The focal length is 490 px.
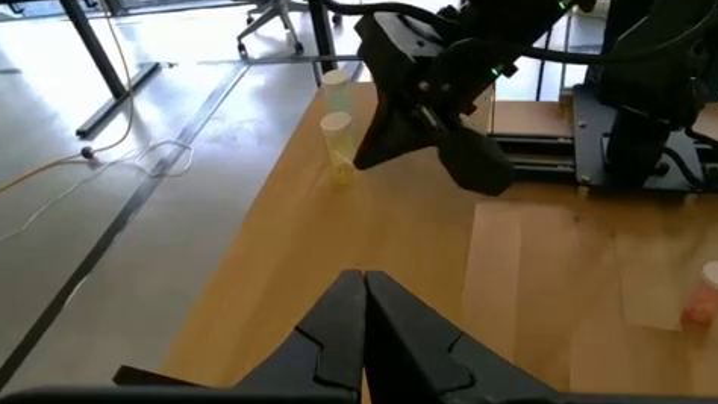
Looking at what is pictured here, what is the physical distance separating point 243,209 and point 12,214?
123.1cm

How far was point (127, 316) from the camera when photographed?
5.528ft

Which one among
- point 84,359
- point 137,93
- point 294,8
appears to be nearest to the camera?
point 84,359

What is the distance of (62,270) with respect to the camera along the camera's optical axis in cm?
191.5

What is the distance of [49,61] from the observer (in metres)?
3.740

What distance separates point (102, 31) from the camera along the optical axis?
3.621 m

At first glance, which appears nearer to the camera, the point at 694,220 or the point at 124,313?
the point at 694,220

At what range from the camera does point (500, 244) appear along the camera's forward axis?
571 millimetres

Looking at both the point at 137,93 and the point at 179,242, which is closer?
the point at 179,242

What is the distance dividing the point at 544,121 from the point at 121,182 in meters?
2.180

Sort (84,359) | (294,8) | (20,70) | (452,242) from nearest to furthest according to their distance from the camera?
1. (452,242)
2. (84,359)
3. (294,8)
4. (20,70)

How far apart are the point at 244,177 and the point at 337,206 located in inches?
73.71

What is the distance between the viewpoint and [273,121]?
2.571 m

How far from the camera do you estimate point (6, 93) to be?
134.66 inches

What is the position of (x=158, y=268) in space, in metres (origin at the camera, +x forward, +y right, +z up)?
(1.849, -0.785, -0.260)

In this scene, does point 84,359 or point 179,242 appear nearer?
point 84,359

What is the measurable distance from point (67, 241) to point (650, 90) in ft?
7.309

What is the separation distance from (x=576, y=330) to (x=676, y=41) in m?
0.278

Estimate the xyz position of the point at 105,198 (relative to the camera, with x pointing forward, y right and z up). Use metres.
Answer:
(2.259, -1.221, 0.015)

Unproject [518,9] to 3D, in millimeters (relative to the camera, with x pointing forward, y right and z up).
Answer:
(345, 108, 131)

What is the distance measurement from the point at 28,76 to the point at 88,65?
0.529 meters

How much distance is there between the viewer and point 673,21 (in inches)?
18.73

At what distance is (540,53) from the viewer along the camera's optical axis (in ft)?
1.186
